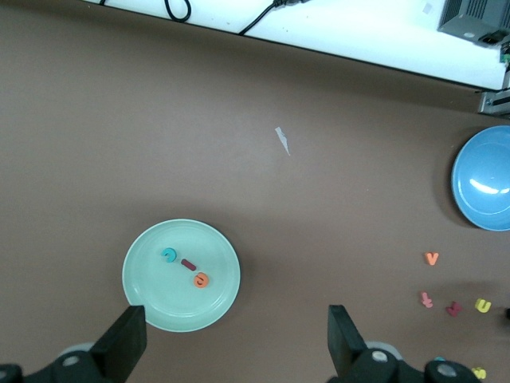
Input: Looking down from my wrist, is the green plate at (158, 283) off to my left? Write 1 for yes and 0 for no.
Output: 1
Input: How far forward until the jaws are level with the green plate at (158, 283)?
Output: 36.7 centimetres
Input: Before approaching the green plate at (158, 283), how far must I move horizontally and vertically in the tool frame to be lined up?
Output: left: 16.5 centimetres, down: 12.6 centimetres
